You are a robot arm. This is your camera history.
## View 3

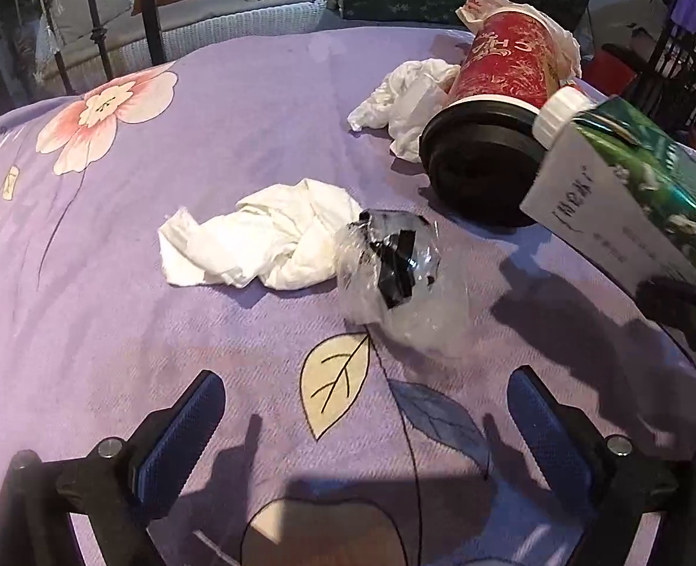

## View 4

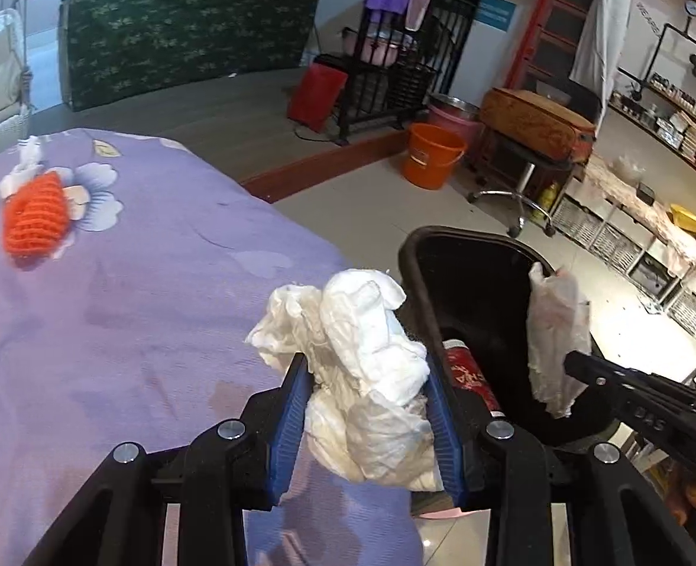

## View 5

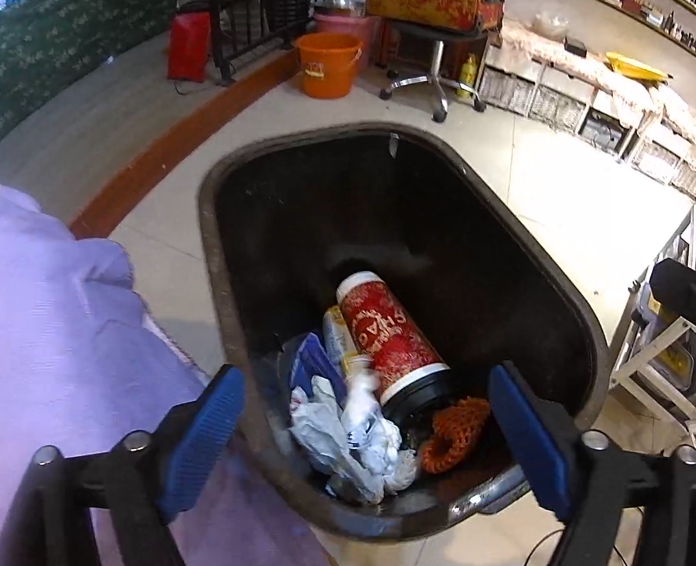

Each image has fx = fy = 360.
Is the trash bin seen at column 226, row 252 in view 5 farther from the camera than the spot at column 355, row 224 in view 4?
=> No.
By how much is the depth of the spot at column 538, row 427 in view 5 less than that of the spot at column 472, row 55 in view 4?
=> 178.0 centimetres.
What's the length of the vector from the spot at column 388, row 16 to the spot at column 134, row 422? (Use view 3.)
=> 230.9 centimetres.
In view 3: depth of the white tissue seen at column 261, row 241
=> 17.7 centimetres.
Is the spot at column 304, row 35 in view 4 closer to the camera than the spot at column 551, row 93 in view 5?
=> No.
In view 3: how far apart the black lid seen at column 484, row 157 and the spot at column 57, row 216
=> 27.9 centimetres.
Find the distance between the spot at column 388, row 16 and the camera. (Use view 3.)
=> 172.9 centimetres.
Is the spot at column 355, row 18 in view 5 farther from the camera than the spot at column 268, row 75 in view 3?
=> Yes.
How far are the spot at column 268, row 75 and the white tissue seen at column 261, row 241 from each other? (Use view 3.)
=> 18.7 centimetres.
